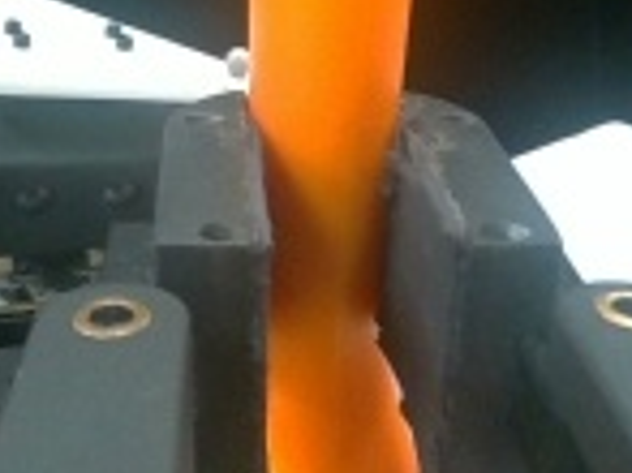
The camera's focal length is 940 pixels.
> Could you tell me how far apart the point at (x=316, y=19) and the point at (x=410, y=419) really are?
approximately 3.9 centimetres
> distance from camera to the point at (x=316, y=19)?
approximately 8.9 centimetres
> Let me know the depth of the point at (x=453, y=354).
approximately 8.1 centimetres
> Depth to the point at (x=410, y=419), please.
approximately 9.1 centimetres
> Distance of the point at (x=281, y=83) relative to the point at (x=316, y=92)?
approximately 0.4 centimetres
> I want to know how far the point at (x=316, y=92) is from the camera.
approximately 9.2 centimetres
